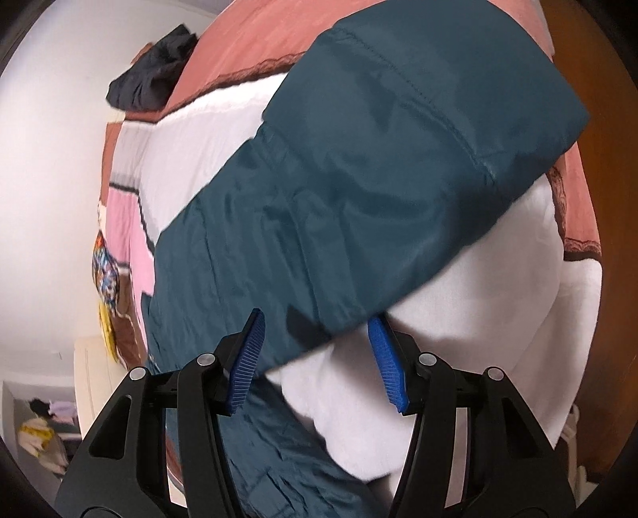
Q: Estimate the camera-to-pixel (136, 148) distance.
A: Roughly 31.5 in.
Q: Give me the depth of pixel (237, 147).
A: It's roughly 8.4 in from the lens.
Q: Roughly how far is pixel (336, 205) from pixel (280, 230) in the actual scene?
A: Around 1.6 in.
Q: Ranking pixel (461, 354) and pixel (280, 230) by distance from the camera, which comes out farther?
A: Pixel (280, 230) is more distant.
